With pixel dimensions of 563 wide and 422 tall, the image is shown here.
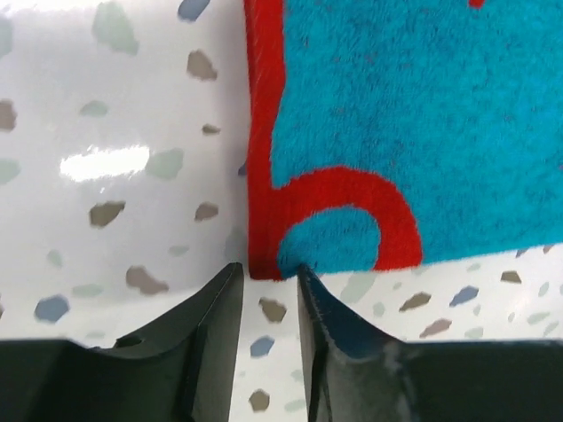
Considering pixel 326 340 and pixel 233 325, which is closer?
pixel 326 340

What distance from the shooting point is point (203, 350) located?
7.3cm

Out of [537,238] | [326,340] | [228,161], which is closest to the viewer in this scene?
[326,340]

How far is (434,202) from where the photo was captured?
144mm

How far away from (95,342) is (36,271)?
0.045m

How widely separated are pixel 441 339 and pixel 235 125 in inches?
7.21

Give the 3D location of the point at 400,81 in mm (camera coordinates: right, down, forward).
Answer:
(42, -46, 122)

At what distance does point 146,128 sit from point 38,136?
3.5 cm

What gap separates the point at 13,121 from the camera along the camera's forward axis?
0.115 metres

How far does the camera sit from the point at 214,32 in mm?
115

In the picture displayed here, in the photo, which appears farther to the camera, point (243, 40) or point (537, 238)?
point (537, 238)

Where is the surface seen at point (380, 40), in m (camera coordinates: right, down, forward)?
(0.033, -0.058, 0.116)

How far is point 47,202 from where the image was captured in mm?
129

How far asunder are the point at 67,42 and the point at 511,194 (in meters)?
0.181

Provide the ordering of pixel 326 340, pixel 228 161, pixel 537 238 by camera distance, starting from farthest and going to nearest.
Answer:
1. pixel 537 238
2. pixel 228 161
3. pixel 326 340

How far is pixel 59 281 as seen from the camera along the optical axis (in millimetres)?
145

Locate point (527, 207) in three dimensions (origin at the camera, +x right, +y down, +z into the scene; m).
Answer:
(0.114, -0.002, 0.156)

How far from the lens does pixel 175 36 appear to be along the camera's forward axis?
113 mm

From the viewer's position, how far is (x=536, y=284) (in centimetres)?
20.9

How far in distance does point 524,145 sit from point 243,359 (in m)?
0.170

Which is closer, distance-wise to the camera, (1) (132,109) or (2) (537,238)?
(1) (132,109)

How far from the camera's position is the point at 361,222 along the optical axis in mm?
139

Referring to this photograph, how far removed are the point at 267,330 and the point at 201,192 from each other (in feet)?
0.278
